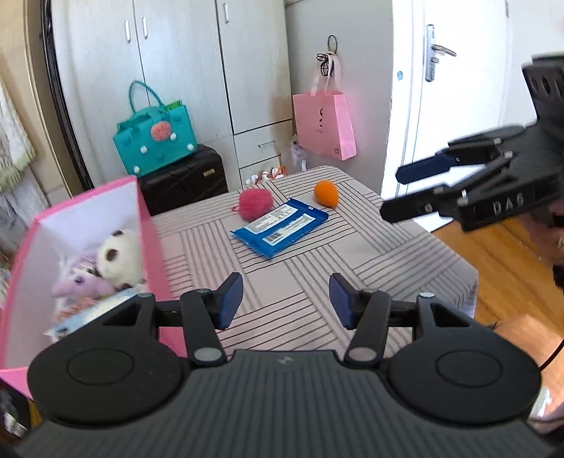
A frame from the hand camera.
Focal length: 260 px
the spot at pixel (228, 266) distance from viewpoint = 0.36 metres
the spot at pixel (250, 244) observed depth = 0.37 metres
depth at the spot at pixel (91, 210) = 0.34 metres
